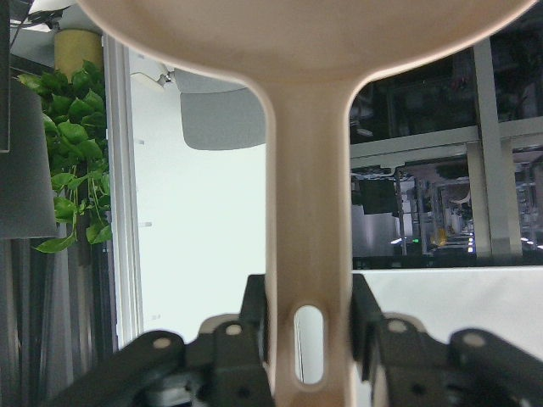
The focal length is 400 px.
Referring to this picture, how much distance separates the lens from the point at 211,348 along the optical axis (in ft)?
0.345

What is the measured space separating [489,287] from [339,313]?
3.261 feet

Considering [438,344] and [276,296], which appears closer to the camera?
[438,344]

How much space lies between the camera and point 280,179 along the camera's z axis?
0.136 metres

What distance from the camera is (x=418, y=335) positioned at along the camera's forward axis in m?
0.101

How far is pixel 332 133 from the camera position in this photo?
0.447 feet

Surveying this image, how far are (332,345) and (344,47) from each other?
11.6 cm

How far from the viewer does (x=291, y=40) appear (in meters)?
0.167

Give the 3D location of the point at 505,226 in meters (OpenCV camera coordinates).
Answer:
(0.576, 0.065, 1.005)

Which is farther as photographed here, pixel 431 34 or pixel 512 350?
pixel 431 34

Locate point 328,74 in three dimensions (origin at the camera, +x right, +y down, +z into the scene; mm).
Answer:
(19, -47, 148)

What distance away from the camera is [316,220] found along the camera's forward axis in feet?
0.437

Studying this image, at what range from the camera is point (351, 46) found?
0.163 meters

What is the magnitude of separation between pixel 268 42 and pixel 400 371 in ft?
0.445

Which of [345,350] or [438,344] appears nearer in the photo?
[438,344]

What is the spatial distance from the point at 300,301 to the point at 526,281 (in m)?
0.991

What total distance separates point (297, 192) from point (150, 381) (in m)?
0.072

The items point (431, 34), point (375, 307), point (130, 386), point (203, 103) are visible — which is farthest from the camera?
point (203, 103)

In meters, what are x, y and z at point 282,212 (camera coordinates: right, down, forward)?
(0.002, 0.004, 0.135)

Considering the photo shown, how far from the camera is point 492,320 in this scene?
0.962m

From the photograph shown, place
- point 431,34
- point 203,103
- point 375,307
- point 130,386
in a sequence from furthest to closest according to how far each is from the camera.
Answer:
point 203,103
point 431,34
point 375,307
point 130,386

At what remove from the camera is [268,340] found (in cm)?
13.1

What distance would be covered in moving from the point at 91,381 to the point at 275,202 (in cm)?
7.5
